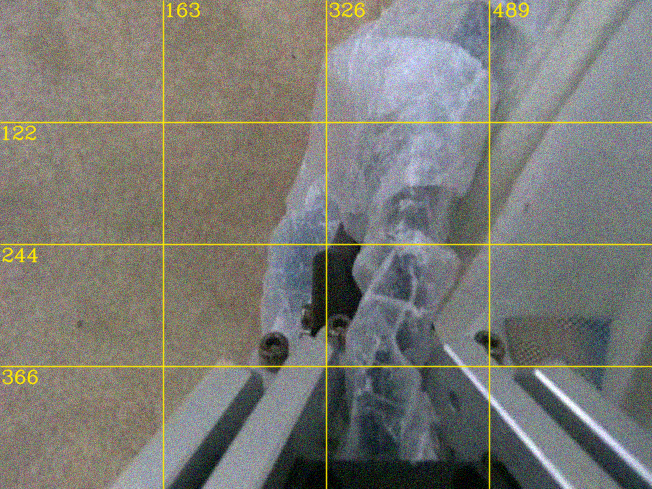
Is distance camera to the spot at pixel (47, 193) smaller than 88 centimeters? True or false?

true

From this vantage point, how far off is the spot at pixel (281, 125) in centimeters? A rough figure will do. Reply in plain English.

Somewhere near 43 centimeters.

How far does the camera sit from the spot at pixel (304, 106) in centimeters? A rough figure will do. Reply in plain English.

I'd say 43 centimeters.

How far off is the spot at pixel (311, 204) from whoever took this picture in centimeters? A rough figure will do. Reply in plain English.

Depth: 15 centimeters.

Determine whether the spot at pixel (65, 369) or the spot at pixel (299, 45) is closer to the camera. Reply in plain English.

The spot at pixel (65, 369) is the nearer one.

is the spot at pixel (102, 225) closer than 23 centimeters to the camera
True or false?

false

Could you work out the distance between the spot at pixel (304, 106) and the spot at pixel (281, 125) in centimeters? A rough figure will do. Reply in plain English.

About 4 centimeters apart.

